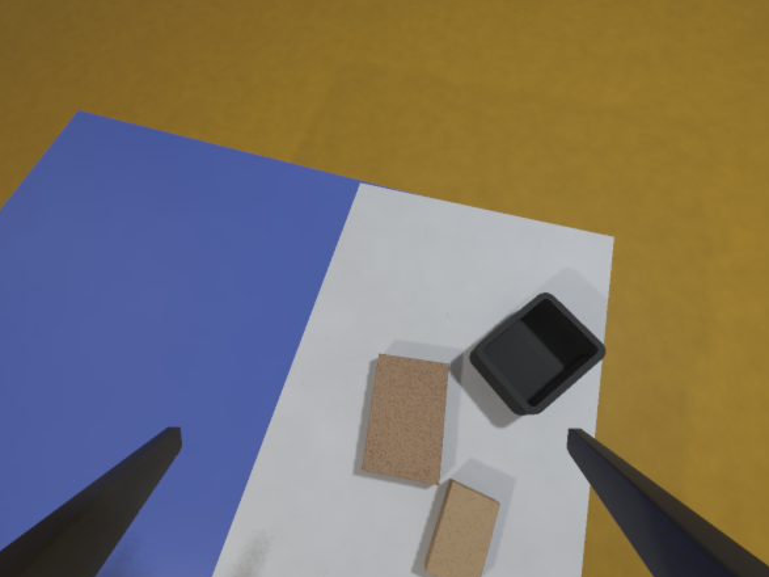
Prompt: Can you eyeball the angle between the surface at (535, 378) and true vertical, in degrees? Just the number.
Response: 90

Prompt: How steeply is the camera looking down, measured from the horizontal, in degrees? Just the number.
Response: 70

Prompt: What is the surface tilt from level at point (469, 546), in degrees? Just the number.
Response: 0

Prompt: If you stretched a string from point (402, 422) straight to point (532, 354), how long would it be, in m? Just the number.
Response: 0.151

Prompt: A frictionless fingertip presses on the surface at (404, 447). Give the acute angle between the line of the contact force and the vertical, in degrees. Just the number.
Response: 0

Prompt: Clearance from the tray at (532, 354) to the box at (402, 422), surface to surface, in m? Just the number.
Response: 0.024

